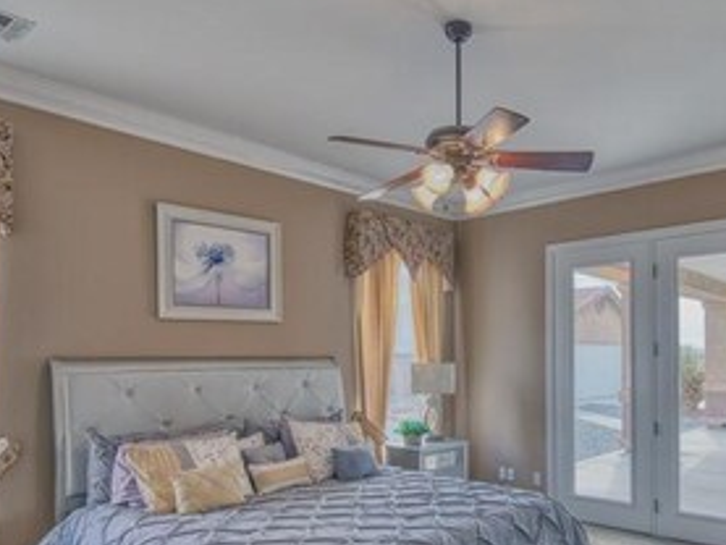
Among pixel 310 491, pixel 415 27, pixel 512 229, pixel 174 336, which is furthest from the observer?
pixel 512 229

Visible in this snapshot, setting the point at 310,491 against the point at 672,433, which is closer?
the point at 310,491

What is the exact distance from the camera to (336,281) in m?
5.23

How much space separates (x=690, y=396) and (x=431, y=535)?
8.98ft

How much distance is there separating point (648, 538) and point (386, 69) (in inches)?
149

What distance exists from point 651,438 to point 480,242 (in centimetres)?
240

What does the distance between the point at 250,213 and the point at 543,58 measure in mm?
2393

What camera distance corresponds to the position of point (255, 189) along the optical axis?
4.87 metres

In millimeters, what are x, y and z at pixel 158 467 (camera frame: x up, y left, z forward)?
(-1046, 1034, 3449)

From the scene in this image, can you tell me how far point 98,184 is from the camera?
4.19m

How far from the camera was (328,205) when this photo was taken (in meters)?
5.26

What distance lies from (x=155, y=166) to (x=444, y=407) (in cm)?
315

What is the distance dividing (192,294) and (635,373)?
330 cm

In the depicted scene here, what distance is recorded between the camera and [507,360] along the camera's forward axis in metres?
5.62

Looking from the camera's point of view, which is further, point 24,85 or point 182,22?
point 24,85

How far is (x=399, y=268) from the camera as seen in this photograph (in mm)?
5657

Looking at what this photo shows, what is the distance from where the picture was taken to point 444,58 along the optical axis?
10.9ft

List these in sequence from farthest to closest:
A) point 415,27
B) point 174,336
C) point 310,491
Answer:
1. point 174,336
2. point 310,491
3. point 415,27

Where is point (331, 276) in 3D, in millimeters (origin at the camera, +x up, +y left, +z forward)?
(-67, 200, 5202)

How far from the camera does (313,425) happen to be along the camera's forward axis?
13.8ft

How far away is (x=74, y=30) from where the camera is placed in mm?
3369

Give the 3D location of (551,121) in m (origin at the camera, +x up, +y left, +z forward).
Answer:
(0.92, -1.21, 3.98)

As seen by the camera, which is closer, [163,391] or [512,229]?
[163,391]
